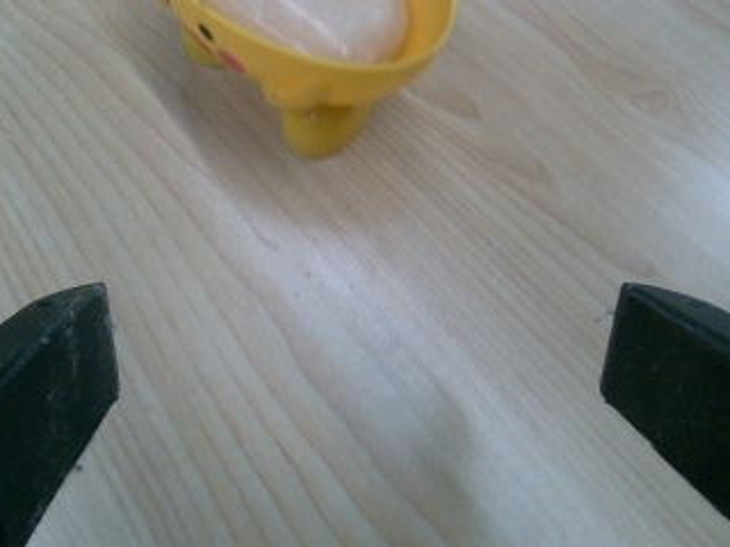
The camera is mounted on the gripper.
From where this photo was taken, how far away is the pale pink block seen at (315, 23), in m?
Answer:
0.147
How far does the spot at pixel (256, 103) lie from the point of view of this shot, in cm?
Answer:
19.2
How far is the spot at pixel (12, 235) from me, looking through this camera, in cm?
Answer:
16.4
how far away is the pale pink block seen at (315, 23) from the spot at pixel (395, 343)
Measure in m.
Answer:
0.101
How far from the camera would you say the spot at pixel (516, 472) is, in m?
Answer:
0.149
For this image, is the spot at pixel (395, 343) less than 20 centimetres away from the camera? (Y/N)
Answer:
Y.
